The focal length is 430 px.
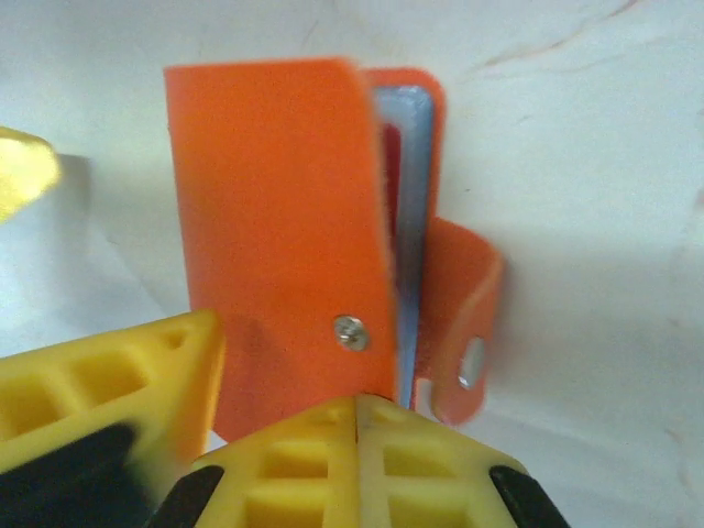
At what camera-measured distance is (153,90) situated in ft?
0.412

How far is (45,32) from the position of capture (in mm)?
141

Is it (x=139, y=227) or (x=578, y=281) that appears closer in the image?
(x=578, y=281)

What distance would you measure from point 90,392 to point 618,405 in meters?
0.101

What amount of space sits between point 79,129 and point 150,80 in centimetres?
4.2

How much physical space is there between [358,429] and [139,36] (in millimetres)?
121

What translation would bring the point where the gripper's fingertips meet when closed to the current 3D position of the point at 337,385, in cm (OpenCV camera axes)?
(-0.4, -0.6, 0.6)

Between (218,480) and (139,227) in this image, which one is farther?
(139,227)

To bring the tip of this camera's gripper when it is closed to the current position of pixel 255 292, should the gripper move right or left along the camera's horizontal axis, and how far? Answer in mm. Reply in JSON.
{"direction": "left", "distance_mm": 25}

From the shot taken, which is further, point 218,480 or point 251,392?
point 251,392

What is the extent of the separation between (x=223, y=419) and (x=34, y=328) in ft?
0.471

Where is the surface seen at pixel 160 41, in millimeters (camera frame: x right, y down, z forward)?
(-53, -62, 119)

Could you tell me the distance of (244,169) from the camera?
9.8cm

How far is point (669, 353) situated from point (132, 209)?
154 millimetres

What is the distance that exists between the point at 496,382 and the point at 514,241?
0.034 meters

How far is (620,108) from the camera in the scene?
0.074m

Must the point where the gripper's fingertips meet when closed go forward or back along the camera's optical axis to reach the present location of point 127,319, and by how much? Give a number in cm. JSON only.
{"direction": "forward", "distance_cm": 7.5}

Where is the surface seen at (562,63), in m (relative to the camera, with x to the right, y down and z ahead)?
(0.038, -0.036, 0.076)

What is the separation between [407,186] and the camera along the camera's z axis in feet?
0.280

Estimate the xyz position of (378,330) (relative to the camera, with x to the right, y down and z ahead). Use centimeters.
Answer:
(0.6, 1.4, 8.9)

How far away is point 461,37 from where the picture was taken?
0.082 meters

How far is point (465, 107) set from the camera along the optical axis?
0.282ft

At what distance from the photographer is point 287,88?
85 mm

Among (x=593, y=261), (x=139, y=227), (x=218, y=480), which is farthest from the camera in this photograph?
(x=139, y=227)

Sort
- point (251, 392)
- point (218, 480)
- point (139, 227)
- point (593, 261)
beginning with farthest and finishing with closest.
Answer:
point (139, 227), point (251, 392), point (593, 261), point (218, 480)

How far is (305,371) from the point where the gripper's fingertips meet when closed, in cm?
1.8

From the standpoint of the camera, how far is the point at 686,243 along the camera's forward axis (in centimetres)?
7.5
